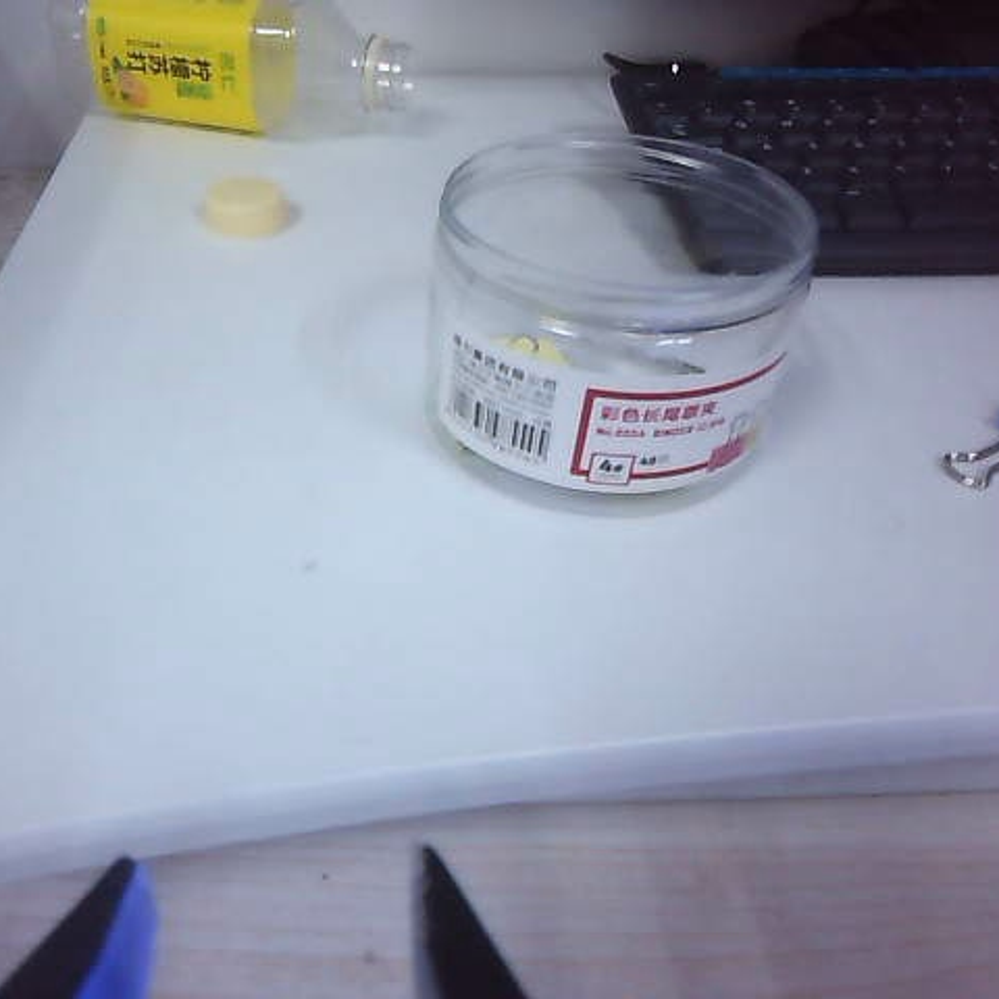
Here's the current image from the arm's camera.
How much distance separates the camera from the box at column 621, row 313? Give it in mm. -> 215 millimeters
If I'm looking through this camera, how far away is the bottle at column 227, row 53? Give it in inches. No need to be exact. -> 17 inches
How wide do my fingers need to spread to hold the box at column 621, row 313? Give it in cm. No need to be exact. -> 9 centimeters
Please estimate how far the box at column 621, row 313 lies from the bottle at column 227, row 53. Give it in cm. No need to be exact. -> 29 centimeters
